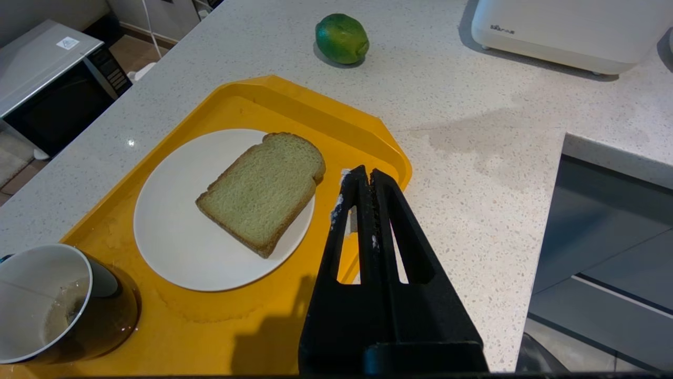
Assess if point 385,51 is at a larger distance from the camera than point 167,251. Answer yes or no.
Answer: yes
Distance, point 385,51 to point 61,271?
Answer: 49.3cm
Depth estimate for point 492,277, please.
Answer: 34.6cm
